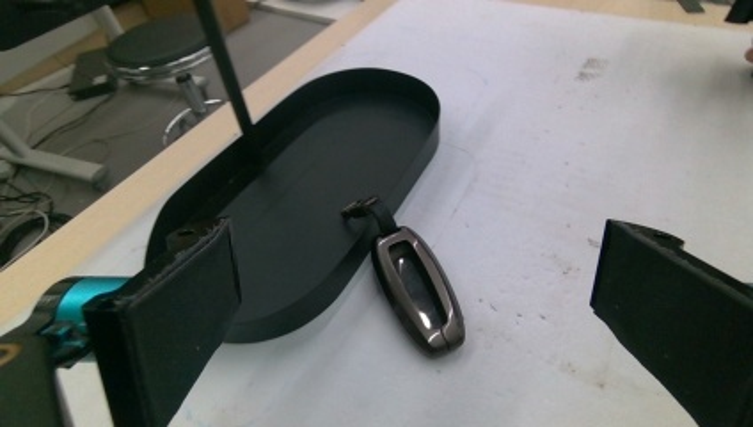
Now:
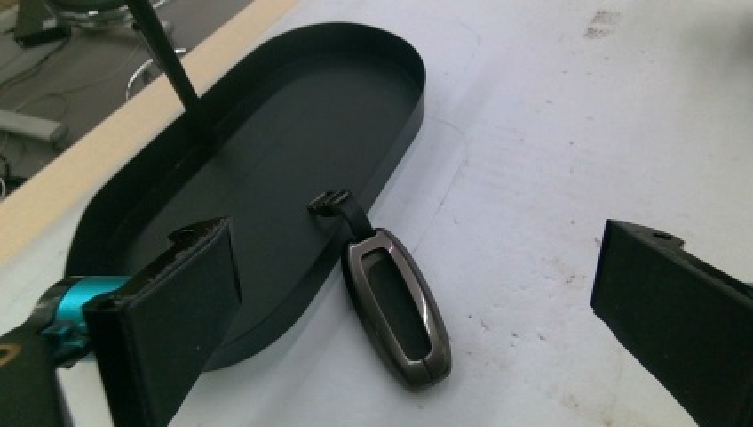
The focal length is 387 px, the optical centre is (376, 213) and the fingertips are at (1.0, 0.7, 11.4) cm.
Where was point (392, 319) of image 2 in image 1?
[415, 299]
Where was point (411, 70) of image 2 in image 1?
[427, 105]
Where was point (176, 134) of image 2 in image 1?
[232, 154]
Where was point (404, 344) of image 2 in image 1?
[425, 319]
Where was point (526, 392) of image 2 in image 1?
[530, 360]
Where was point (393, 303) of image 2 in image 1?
[415, 287]
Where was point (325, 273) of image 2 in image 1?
[357, 263]
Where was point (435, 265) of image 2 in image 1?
[450, 260]
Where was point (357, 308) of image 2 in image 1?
[385, 290]
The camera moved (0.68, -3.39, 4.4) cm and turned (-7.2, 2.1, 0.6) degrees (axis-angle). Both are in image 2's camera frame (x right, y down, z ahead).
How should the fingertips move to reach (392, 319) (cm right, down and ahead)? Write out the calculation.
In image 1: (415, 299)
Lens distortion: small
Without the rotation = (415, 299) rotated by (7.2, -2.1, -0.6) degrees = (401, 249)
Parallax in y = 249 - 319 = -70 px
Pixels from centre = 249 - 213 = 36 px
Depth = (focal length · move down - pixels from centre · move ahead) / parallax = (387 · (-3.39) - 36 · 4.4) / (-70) = (-1311.93 - 158.4) / (-70) = -1470.33 / (-70) = 21.0 cm
Right of the camera = (x - centre x) · depth / focal length = (392 - 376) · 21.0 / 387 = 0.9 cm
Down from the camera = (y - centre y) · depth / focal length = (319 - 213) · 21.0 / 387 = 5.8 cm
From the fingertips = (right, down, depth) - fingertips = (0.9, 5.8, 21.0) - (1.0, 0.7, 11.4) = (-0.1, 5.1, 9.6) cm
Between the fingers? no
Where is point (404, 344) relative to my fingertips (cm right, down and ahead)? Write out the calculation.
In image 1: (425, 319)
Lens distortion: small
Without the rotation = (425, 319) rotated by (7.2, -2.1, -0.6) degrees = (410, 267)
Parallax in y = 267 - 344 = -77 px
Pixels from centre = 267 - 213 = 54 px
Depth = (focal length · move down - pixels from centre · move ahead) / parallax = (387 · (-3.39) - 54 · 4.4) / (-77) = (-1311.93 - 237.6) / (-77) = -1549.53 / (-77) = 20.1 cm
Right of the camera = (x - centre x) · depth / focal length = (404 - 376) · 20.1 / 387 = 1.5 cm
Down from the camera = (y - centre y) · depth / focal length = (344 - 213) · 20.1 / 387 = 6.8 cm
From the fingertips = (right, down, depth) - fingertips = (1.5, 6.8, 20.1) - (1.0, 0.7, 11.4) = (0.5, 6.1, 8.7) cm
Between the fingers? no
